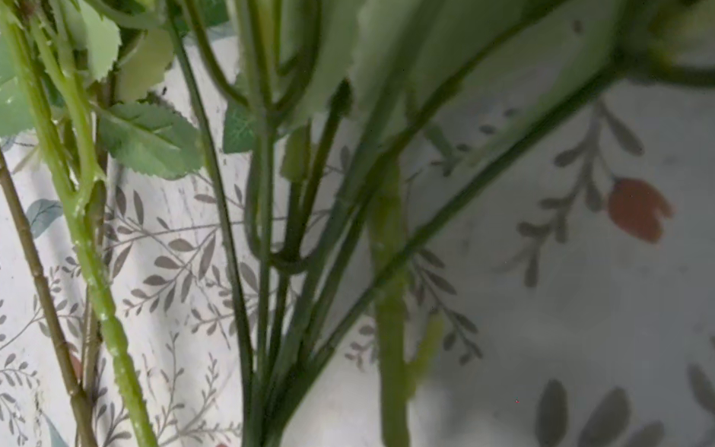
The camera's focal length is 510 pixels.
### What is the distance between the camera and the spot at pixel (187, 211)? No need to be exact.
0.13 metres

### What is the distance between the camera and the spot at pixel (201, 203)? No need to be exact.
0.13 metres

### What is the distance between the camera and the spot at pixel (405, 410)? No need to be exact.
0.10 metres

